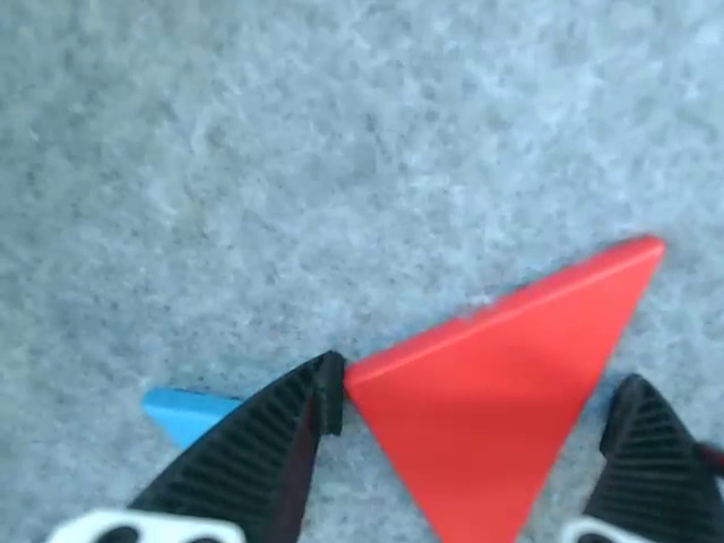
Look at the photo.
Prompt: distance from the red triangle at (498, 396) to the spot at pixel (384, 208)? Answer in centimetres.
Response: 4.5 centimetres.

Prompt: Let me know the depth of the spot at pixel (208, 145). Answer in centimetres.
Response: 10.2 centimetres.

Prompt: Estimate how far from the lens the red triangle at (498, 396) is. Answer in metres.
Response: 0.104 metres.

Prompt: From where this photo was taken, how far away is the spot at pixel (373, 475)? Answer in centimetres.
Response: 12.5 centimetres.

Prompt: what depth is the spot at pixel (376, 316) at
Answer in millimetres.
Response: 111 millimetres.

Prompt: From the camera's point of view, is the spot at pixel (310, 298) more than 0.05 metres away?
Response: Yes.

